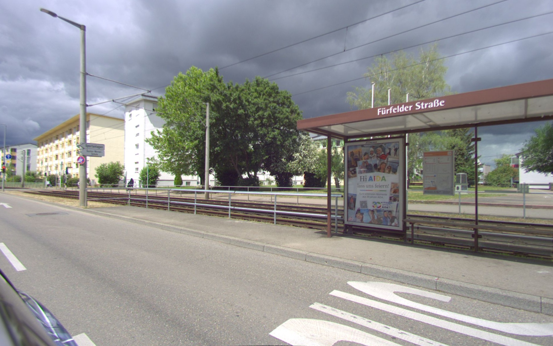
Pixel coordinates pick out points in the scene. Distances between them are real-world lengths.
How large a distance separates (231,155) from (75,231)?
2055 centimetres

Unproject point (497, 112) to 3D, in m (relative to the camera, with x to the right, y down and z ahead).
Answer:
(3.59, -0.92, 4.57)

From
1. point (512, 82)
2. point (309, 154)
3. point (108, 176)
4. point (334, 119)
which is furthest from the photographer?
point (108, 176)

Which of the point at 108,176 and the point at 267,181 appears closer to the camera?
the point at 108,176

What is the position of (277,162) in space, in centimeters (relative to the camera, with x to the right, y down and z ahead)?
(49, -93, 2777)

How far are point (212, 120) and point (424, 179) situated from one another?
22.5 metres

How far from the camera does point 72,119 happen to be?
61.1 m

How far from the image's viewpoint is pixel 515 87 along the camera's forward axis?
350cm

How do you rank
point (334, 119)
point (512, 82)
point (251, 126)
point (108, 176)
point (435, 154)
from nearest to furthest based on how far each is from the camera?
point (512, 82), point (334, 119), point (435, 154), point (251, 126), point (108, 176)

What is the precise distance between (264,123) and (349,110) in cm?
2283

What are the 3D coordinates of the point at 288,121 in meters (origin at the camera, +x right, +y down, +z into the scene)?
(1.44, -4.46, 26.11)

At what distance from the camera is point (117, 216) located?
10390 millimetres

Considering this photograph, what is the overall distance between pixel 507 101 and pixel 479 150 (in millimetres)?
1443

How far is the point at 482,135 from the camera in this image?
201 inches

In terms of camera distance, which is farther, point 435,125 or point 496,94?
point 435,125

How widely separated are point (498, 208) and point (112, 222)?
1604 cm

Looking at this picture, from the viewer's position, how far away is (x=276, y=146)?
27.9m

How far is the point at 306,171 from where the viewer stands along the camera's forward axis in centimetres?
2732

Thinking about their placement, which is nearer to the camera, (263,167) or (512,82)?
(512,82)

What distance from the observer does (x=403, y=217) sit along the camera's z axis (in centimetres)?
582

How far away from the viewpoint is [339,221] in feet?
33.1

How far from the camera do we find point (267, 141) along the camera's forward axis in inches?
1005

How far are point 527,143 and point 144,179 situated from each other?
178 ft
